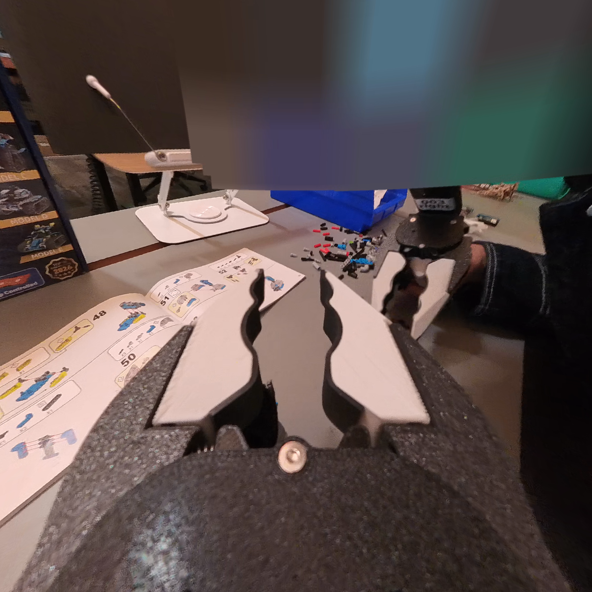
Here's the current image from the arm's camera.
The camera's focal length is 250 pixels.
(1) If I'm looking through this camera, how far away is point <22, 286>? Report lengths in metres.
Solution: Roughly 0.284 m.
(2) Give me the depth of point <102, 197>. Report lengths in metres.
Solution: I'd say 1.525 m.
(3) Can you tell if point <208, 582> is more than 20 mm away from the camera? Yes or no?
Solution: yes
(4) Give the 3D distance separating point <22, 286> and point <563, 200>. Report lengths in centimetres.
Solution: Close to 59.2 cm.
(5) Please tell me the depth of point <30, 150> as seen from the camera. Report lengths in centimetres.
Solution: Roughly 23.2 cm from the viewpoint.
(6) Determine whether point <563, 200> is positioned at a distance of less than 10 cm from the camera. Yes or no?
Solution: no
